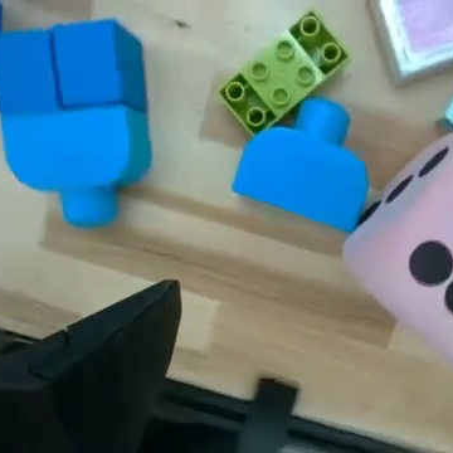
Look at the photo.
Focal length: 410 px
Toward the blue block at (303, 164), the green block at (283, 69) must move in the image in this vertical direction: down.
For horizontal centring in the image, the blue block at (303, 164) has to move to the left.
